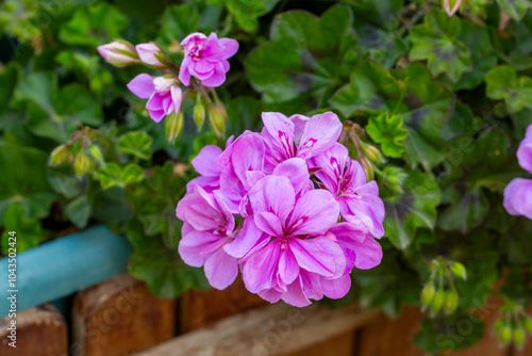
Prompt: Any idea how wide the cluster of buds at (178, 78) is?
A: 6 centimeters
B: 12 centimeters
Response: A

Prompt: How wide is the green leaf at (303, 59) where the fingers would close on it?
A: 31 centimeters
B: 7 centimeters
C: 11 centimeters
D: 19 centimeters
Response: B

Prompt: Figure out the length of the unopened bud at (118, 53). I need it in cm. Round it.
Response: 2 centimeters

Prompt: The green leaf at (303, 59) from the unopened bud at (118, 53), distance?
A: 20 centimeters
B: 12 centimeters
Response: B

